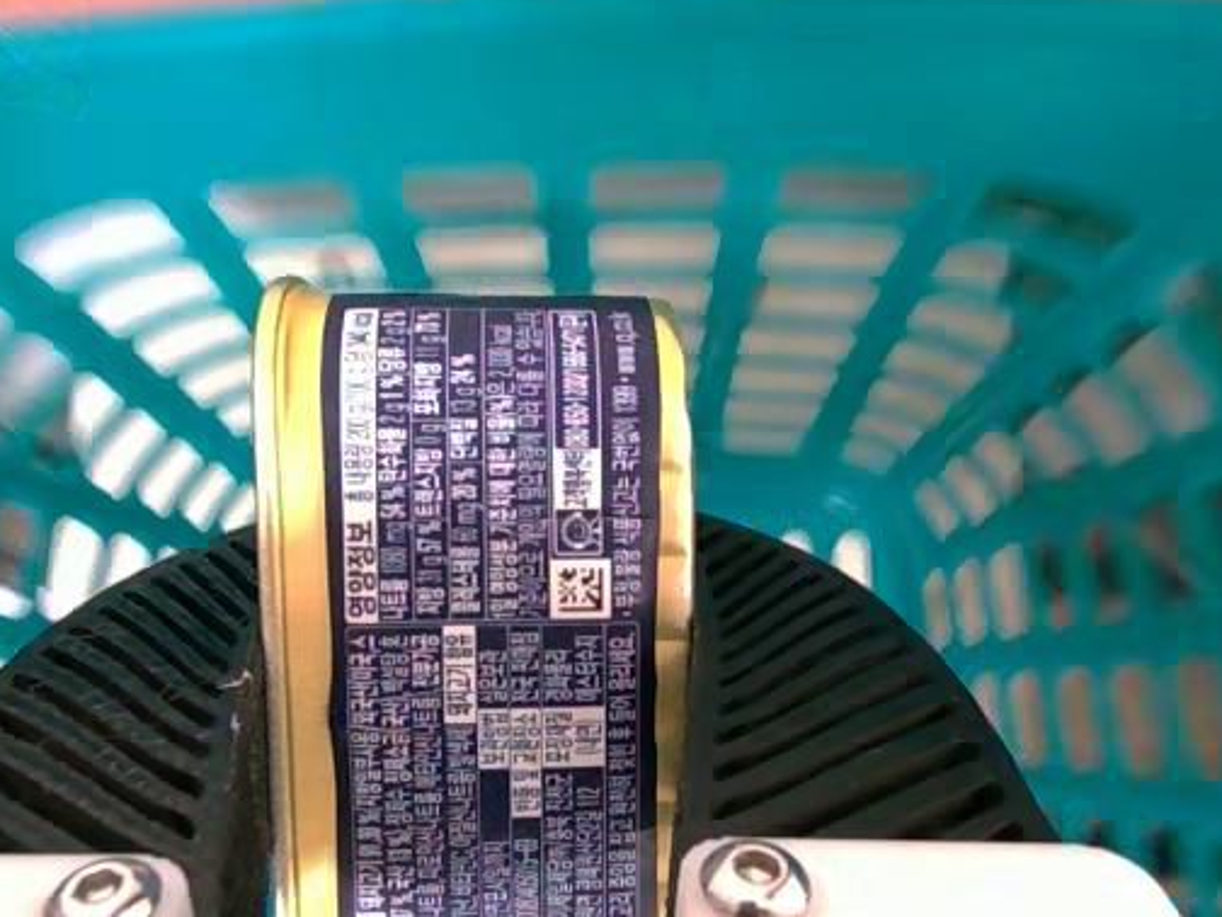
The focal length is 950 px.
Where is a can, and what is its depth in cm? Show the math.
Pixel: (474, 462)
Edge pixels: (267, 660), (686, 644)
Span in pixels = sqrt((686 - 267)**2 + (660 - 644)**2) = 419 px
Actual span ~ 4.7 cm
Distance = focal length * actual span / span in pixels = 950 * 4.7 / 419 = 10.7 cm
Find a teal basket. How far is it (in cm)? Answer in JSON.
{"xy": [985, 251], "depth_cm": 15.9}
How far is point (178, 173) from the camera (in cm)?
14.8
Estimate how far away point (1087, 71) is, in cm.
11.9
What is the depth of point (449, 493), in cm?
10.5
